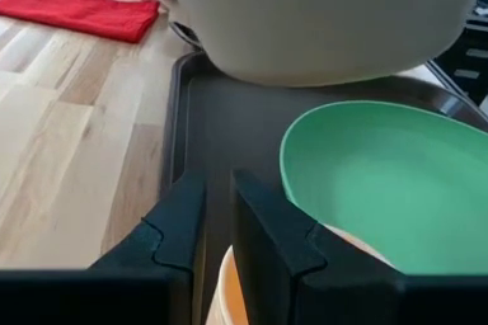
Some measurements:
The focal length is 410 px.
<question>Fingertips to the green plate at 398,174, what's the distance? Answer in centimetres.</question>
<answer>Around 33.6 centimetres.</answer>
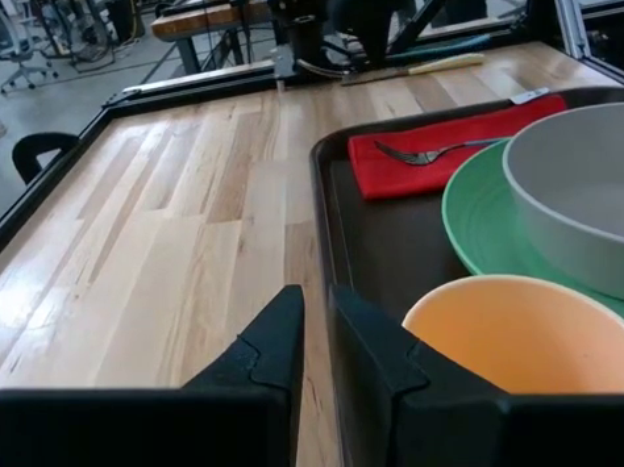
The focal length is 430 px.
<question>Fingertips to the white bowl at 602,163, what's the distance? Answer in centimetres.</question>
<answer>Around 32.3 centimetres.</answer>
